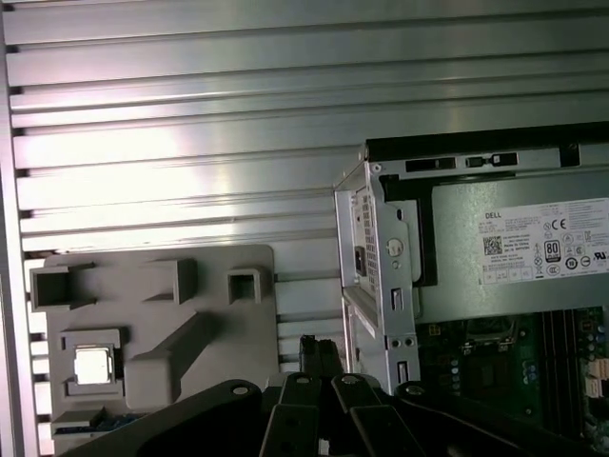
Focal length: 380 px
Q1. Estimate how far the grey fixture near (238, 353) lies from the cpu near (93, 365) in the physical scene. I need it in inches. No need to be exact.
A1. 5 in or so.

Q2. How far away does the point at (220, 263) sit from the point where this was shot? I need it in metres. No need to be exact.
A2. About 0.36 m.

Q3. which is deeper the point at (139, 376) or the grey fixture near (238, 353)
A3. The more distant is the grey fixture near (238, 353).

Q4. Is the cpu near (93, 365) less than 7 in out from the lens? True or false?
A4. False.

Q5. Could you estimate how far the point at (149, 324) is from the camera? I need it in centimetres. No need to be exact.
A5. Roughly 36 cm.

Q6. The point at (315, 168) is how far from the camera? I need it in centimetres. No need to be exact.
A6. About 37 cm.

